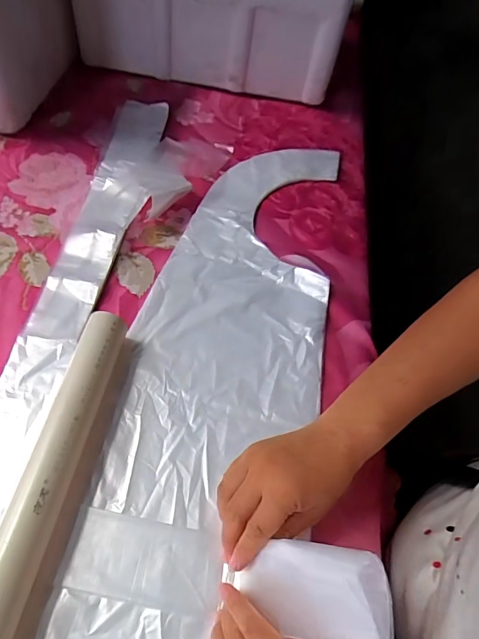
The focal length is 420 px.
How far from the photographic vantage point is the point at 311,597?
0.820 feet

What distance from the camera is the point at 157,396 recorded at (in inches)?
15.18

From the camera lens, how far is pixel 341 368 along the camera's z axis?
17.58 inches

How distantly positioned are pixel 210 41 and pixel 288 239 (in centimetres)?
33.3

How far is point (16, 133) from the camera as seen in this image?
58.3cm

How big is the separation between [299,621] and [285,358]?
0.783 feet

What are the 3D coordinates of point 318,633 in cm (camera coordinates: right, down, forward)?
(4.9, 20.0, 24.2)

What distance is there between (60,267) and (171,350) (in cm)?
16.4

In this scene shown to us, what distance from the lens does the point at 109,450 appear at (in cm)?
34.8

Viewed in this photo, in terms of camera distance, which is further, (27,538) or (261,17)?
(261,17)

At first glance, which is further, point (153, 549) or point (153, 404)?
point (153, 404)

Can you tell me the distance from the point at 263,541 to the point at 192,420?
0.13 metres

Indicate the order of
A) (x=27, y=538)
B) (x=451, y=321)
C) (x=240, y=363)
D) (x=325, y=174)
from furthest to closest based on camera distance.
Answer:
(x=325, y=174)
(x=240, y=363)
(x=451, y=321)
(x=27, y=538)

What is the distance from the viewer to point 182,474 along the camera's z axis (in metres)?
0.34

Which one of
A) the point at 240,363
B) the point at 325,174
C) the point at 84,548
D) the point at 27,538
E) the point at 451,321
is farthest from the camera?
the point at 325,174

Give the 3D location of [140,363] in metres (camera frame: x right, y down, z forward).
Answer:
(-0.103, 0.049, 0.405)

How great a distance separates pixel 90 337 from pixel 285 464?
20.4 centimetres

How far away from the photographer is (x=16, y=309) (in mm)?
425

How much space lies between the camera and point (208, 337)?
0.44m

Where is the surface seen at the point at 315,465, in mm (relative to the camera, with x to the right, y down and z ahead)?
(54, 113, 306)

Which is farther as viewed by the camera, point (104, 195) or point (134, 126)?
point (134, 126)

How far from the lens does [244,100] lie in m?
0.71

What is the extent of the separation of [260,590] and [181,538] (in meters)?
0.07
